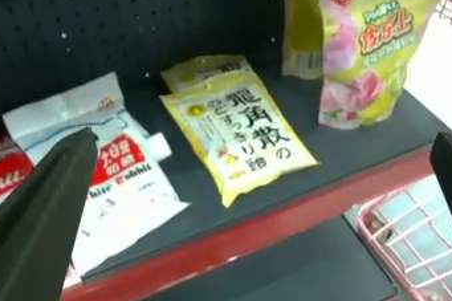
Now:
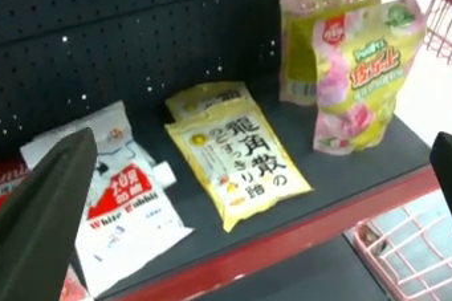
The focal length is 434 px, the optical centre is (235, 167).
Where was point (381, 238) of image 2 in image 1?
[386, 225]
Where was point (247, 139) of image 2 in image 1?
[247, 111]
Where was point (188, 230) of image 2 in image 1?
[184, 204]
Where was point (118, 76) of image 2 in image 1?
[110, 44]
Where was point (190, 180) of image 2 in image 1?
[186, 153]
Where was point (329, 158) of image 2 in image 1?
[335, 132]
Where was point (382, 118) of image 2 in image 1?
[392, 89]
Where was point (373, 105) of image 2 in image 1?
[383, 73]
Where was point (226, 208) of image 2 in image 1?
[224, 182]
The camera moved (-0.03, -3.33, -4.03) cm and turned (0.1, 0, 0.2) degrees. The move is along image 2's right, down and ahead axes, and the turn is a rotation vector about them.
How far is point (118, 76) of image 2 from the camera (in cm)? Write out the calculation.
Same point in image 1: (110, 44)
Lens distortion: small
With the camera's turn undone = (110, 44) rotated by (-0.1, 0, -0.2) degrees = (110, 45)
Parallax in y = 45 − 76 = -31 px
Pixels from centre = 45 − 167 = -122 px
Depth = (focal length × move down − pixels from centre × move ahead) / parallax = (434 × (-3.33) − (-122) × (-4.03)) / (-31) = (-1445.22 − 491.66) / (-31) = -1936.88 / (-31) = 62.5 cm
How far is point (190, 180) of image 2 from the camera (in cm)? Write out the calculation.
Same point in image 1: (186, 153)
Lens distortion: small
With the camera's turn undone = (186, 153) rotated by (-0.1, 0, -0.2) degrees = (186, 154)
Parallax in y = 154 − 180 = -26 px
Pixels from centre = 154 − 167 = -13 px
Depth = (focal length × move down − pixels from centre × move ahead) / parallax = (434 × (-3.33) − (-13) × (-4.03)) / (-26) = (-1445.22 − 52.39) / (-26) = -1497.61 / (-26) = 57.6 cm
